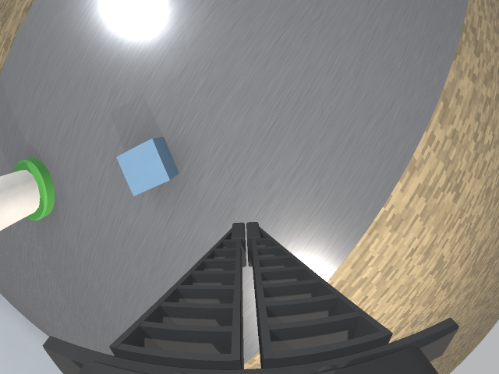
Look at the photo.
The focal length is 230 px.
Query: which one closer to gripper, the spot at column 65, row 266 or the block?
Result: The block.
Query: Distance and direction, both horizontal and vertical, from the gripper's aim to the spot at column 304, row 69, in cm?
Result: Right: 6.5 centimetres and up: 13.7 centimetres.
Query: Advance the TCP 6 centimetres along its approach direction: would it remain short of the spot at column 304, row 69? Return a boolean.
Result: True
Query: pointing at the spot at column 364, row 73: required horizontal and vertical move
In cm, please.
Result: Right: 14.0 centimetres and up: 14.3 centimetres.
